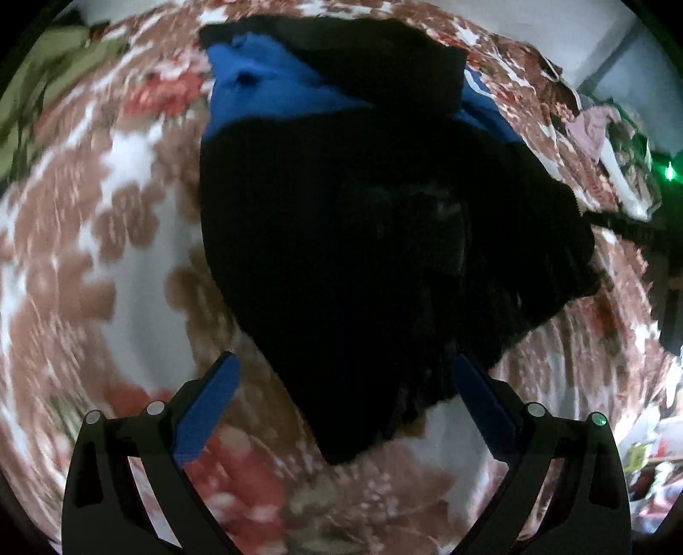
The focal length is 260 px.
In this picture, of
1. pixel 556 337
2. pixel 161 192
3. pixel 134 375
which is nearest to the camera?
pixel 134 375

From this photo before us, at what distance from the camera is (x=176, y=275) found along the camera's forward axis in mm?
171

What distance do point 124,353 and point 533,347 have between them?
1.236 feet

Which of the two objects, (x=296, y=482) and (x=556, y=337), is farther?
(x=556, y=337)

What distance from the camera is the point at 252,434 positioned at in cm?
14.8

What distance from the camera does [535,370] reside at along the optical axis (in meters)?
0.21

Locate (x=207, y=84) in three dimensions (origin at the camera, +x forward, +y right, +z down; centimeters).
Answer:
(21.8, -16.8, -23.8)

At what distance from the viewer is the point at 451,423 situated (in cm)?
17.9

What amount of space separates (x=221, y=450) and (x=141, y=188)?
9.24 inches

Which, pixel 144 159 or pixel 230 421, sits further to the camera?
pixel 144 159

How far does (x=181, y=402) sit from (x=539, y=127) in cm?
80.9

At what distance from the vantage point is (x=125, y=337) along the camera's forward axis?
147mm

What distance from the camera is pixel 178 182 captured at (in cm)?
18.9

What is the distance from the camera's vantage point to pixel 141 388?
138 mm

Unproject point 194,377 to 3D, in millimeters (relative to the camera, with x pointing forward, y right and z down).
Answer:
(152, -105, 66)

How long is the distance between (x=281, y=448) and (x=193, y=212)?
7.53 inches

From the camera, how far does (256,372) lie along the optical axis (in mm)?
163
